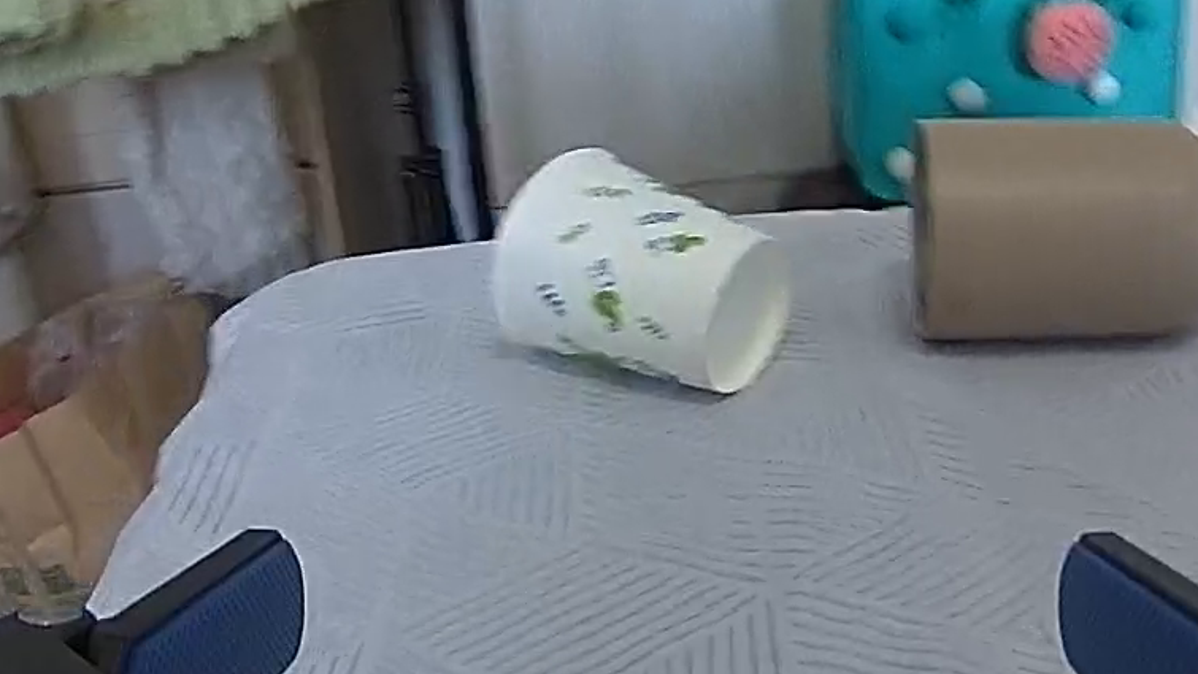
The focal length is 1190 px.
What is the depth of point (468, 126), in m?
1.041
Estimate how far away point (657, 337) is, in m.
0.364
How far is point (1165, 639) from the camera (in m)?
0.109
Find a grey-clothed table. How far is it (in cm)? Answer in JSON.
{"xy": [814, 589], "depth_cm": 28.2}
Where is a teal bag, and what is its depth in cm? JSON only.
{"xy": [1005, 49], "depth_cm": 91.9}
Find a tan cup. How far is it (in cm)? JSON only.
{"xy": [1068, 235], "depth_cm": 36.7}
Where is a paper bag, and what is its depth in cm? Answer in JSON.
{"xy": [69, 430], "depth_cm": 90.0}
